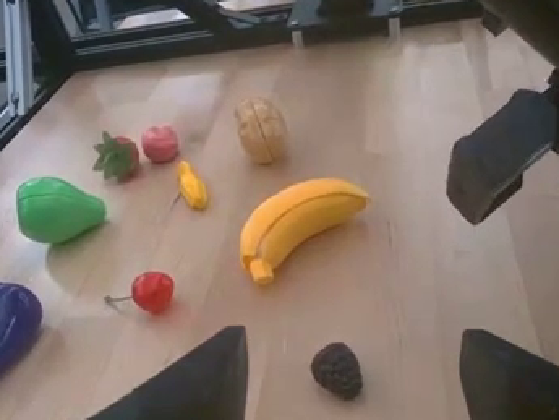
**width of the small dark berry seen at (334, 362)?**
approximately 2.7 cm

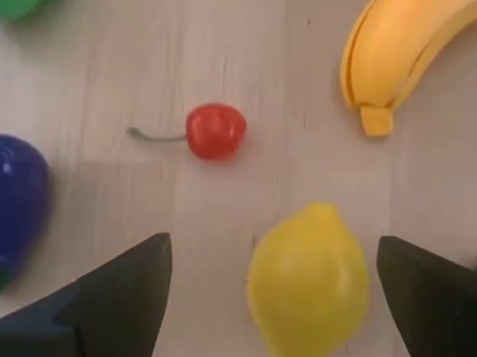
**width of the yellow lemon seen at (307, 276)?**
approximately 4.4 cm

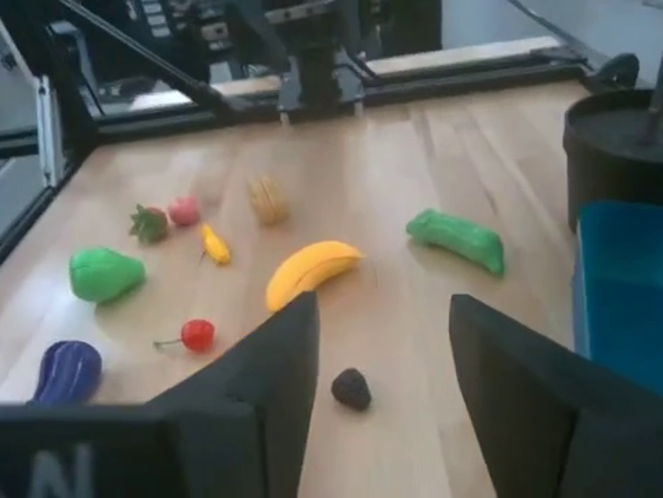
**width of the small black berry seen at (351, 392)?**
approximately 2.8 cm

